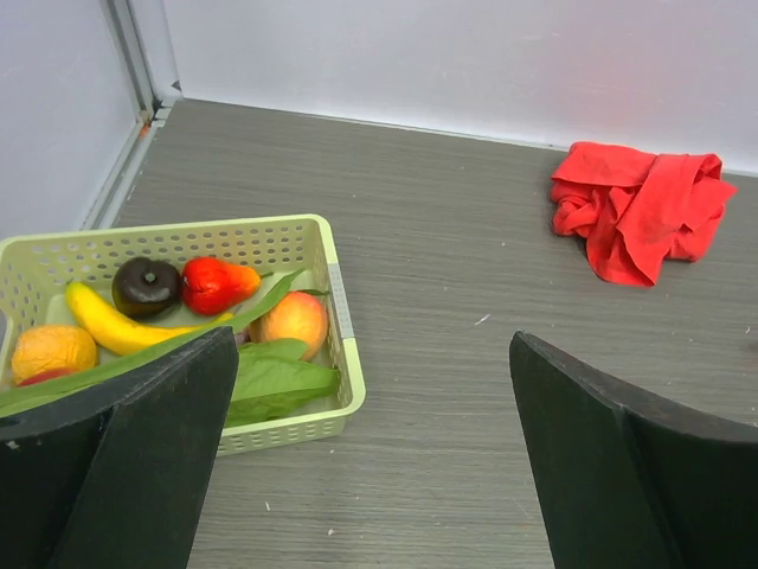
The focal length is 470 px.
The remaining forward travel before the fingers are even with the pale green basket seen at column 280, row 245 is 25.8 cm.
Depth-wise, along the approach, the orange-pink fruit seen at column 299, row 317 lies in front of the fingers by 15.9 cm.
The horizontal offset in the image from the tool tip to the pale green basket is 10.3 cm left.
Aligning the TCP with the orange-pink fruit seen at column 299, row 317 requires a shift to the left.
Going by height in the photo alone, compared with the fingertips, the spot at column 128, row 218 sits higher.
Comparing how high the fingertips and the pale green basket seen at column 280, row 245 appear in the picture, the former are lower.
